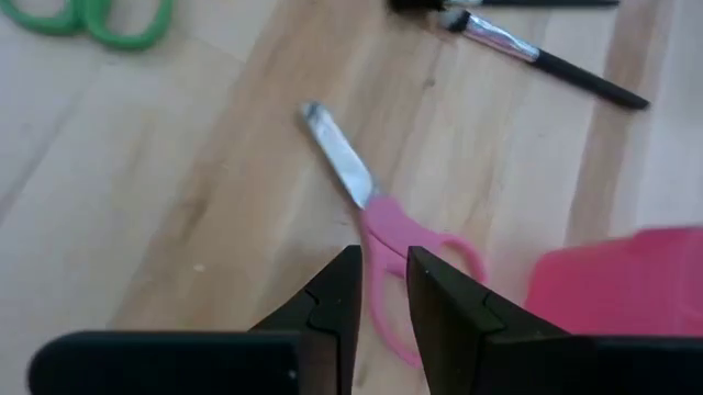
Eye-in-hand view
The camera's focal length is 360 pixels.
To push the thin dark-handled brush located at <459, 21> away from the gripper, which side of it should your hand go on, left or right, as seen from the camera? left
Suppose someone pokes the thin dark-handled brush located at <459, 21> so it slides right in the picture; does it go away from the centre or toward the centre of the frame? away from the centre
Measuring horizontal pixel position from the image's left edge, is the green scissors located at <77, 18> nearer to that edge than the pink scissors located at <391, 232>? yes
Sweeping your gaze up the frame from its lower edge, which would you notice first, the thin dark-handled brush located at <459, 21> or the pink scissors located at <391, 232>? the pink scissors
